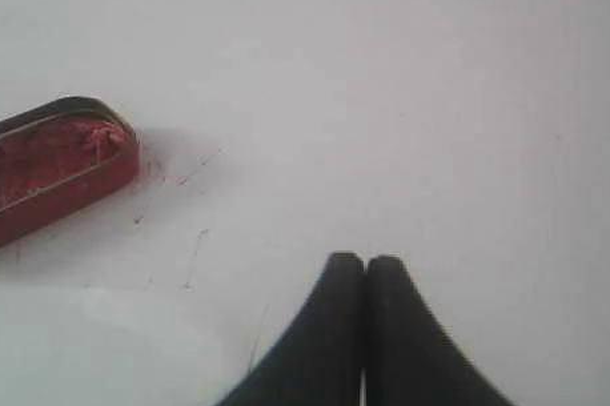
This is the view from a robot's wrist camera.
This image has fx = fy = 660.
Input: How much further along its pointing direction must the tool tip go to reach the level of the white paper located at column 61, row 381? (in cm) Answer in JSON.
Output: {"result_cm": 12.7}
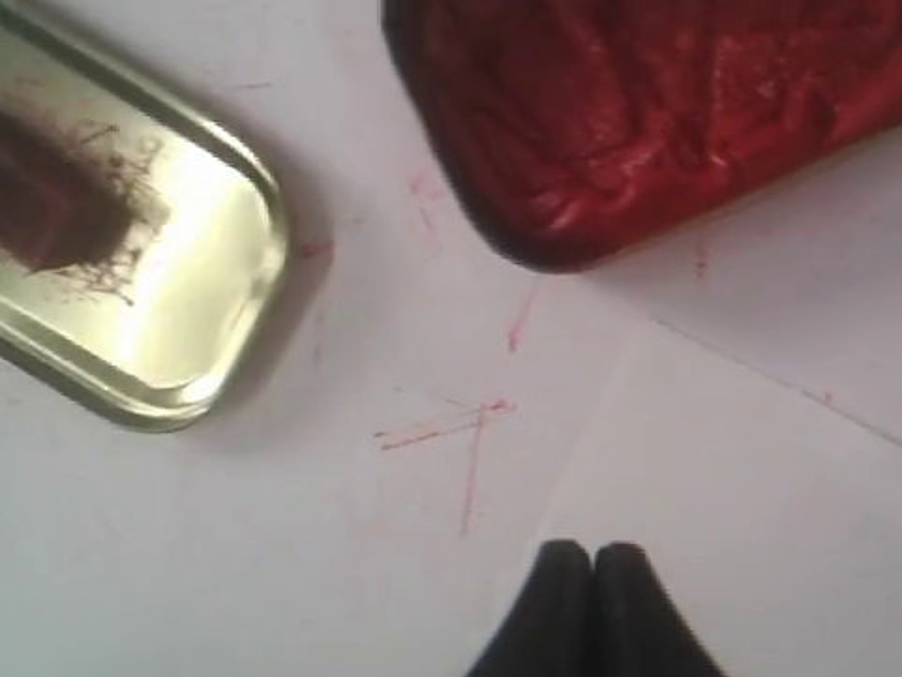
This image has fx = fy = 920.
Input: How much further along its pointing direction must the tool tip go to reach the level of the tin located at column 677, row 94? (in cm) Answer in JSON.
Output: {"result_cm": 13.2}
